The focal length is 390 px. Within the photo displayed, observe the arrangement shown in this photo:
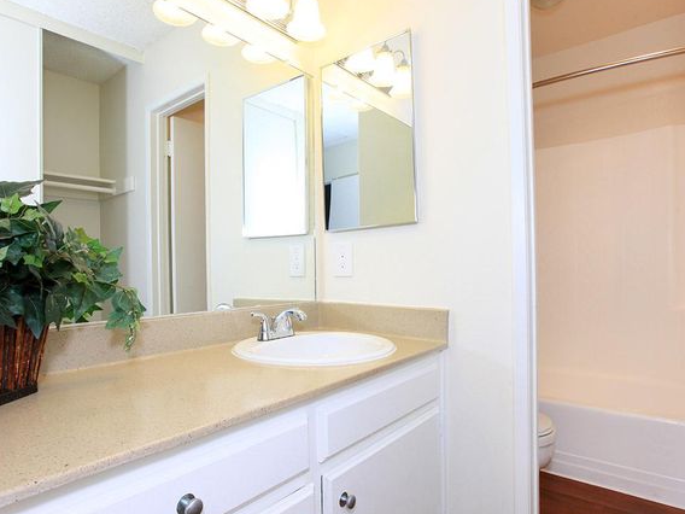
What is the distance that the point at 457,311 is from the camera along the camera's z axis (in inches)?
50.5

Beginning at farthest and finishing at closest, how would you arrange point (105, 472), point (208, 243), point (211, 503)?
point (208, 243) → point (211, 503) → point (105, 472)

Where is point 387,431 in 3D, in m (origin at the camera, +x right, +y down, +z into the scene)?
(0.12, 0.46, 1.04)

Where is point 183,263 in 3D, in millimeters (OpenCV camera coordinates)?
(-515, 23, 1278)

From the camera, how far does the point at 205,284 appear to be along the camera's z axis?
1.33m

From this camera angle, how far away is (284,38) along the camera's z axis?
161 centimetres

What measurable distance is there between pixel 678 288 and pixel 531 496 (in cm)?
172

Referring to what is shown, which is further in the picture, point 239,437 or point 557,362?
point 557,362

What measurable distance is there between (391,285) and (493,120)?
0.63 meters

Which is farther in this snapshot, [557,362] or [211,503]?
[557,362]

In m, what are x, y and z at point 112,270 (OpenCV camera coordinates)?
(-0.49, 0.03, 0.83)

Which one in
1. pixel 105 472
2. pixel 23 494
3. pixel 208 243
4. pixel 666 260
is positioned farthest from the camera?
pixel 666 260

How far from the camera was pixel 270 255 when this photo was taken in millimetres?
1568

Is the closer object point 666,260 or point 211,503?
point 211,503

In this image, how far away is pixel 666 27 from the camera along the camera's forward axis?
219 cm

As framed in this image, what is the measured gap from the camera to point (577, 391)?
234cm

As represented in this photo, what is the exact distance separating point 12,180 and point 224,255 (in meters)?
0.62

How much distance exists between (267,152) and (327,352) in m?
0.82

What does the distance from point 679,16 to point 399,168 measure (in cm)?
199

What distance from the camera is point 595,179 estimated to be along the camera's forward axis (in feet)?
7.94

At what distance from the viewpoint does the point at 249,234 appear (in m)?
1.51

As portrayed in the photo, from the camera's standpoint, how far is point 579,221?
2.48 m

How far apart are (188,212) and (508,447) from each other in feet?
4.10
